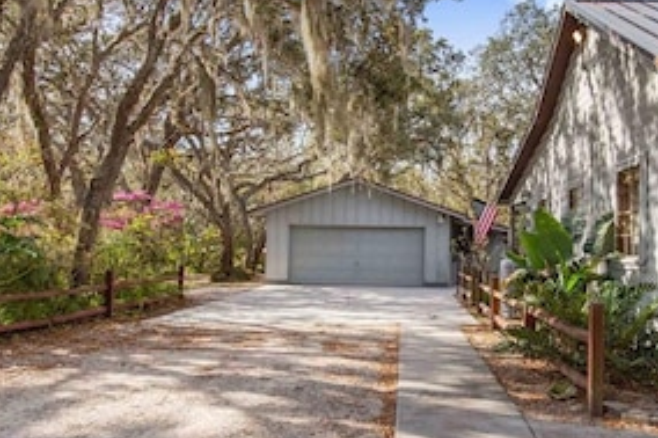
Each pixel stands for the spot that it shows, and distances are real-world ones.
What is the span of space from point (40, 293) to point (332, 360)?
4823mm

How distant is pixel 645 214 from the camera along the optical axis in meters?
7.95

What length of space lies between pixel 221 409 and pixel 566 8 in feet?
27.0

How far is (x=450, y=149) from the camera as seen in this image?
28210 millimetres

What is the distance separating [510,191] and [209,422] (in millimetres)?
13397

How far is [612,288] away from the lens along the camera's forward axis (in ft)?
22.8

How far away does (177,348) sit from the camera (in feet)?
31.1

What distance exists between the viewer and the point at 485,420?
5555 millimetres

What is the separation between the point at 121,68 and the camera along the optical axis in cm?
2160

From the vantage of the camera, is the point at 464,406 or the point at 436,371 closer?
the point at 464,406

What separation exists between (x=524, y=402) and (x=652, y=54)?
12.8ft

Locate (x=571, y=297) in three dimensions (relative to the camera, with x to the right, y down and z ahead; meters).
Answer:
(2.66, 0.87, 7.18)

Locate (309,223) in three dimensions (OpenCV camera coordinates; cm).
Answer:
(-59, 20, 2386)

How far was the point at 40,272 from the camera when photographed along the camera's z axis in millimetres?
11191

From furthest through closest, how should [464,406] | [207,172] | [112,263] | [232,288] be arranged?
[207,172], [232,288], [112,263], [464,406]

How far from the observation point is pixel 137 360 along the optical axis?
861 centimetres

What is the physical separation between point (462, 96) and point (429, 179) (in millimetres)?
11557

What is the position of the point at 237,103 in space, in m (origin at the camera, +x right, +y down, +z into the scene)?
(-2.78, -3.61, 22.05)

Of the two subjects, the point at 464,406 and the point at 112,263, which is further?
the point at 112,263

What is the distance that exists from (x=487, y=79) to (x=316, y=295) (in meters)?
15.6

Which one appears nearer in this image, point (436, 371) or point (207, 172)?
point (436, 371)

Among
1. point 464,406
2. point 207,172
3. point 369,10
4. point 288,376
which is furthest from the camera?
point 207,172

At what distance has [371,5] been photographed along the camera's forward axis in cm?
1243
